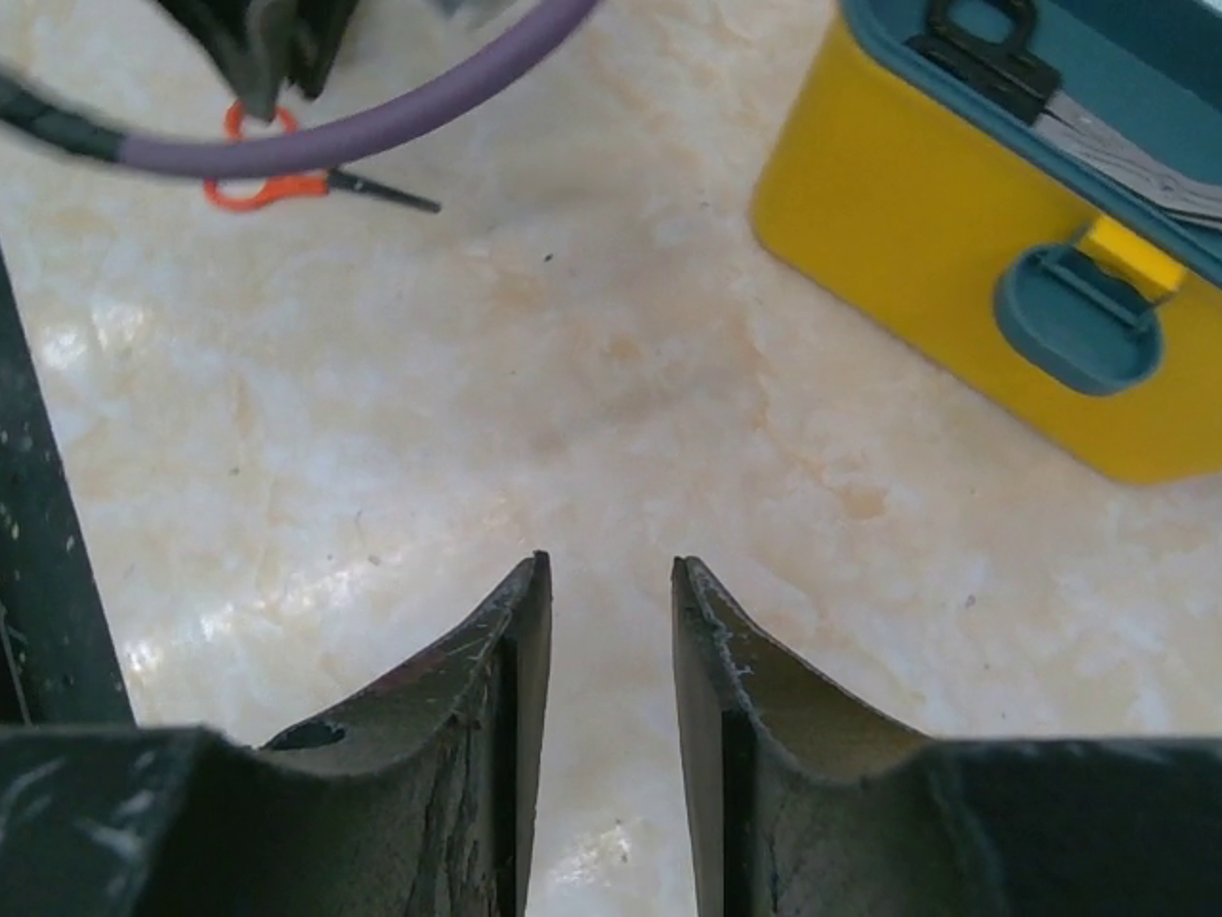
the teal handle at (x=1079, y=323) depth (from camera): 0.232 metres
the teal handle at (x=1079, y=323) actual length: 0.049 metres
